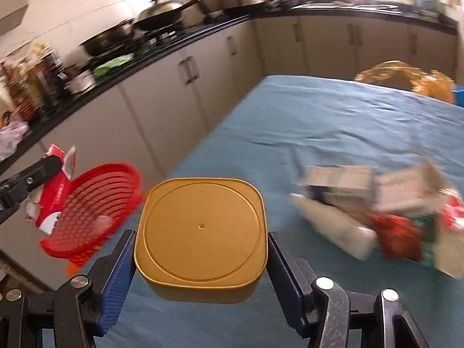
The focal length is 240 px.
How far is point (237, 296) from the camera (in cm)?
9.8
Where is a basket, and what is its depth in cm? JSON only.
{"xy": [107, 190], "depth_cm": 45.2}
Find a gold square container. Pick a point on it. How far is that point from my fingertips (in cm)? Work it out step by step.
Where the fingertips would meet: pixel (202, 237), depth ≈ 12.9 cm
Gold square container: pixel (201, 244), depth ≈ 10.5 cm
Ahead = object depth − fingertip depth = 10.5 − 12.9 = -2.4 cm
Right of the fingertips ≈ -0.1 cm
Down from the fingertips ≈ -0.3 cm
Straight-line distance = √(ahead² + right² + down²) = √((-2.4)² + (-0.1)² + (-0.3)²) = 2.4 cm
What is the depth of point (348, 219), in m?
0.19
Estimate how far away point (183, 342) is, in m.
0.17
